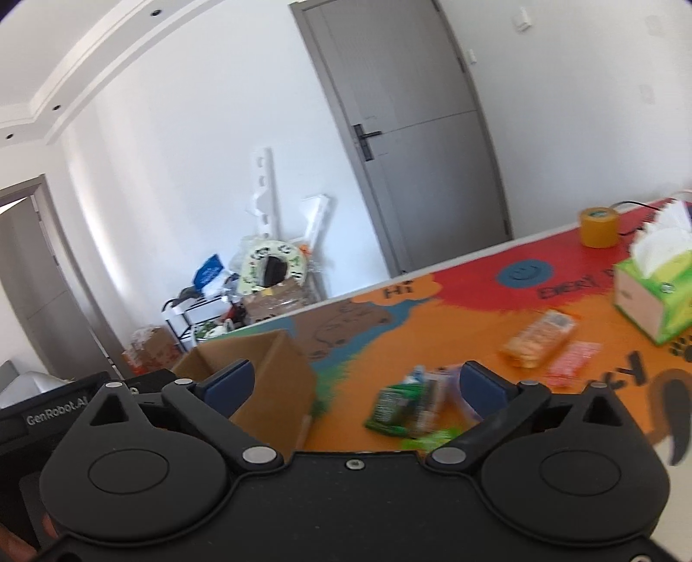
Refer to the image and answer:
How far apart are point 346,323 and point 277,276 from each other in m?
1.376

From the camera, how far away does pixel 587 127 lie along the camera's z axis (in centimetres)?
77.8

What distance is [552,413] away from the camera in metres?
0.073

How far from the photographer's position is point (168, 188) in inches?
74.80

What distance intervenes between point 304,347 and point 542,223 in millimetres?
1462

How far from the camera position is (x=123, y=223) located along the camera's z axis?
6.584 ft

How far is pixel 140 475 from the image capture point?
1.66 inches

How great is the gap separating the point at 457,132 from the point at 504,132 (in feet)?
1.071

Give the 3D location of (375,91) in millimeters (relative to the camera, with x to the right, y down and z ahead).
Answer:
(119, -1136, 1649)

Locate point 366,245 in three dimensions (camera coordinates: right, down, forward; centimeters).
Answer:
(6.8, -25.0, 203.0)

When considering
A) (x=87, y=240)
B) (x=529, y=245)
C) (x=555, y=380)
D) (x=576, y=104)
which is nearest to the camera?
(x=555, y=380)

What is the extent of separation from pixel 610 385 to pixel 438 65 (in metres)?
1.956

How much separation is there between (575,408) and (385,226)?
1957 millimetres

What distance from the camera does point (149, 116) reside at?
1683 millimetres

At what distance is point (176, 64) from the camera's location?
1.538 meters

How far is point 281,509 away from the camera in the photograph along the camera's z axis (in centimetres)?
4.2

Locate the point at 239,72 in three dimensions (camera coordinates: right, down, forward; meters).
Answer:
(-0.715, -1.321, 1.594)

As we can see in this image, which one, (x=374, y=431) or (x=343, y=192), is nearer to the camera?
(x=374, y=431)

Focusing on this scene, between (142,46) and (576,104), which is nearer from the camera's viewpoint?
(576,104)

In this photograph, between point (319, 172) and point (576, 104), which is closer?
point (576, 104)

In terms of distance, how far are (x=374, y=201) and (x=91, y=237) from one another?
7.839ft

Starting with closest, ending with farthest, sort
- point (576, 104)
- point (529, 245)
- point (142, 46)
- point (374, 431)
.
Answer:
point (374, 431) < point (529, 245) < point (576, 104) < point (142, 46)

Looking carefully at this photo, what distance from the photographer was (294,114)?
1.713 metres
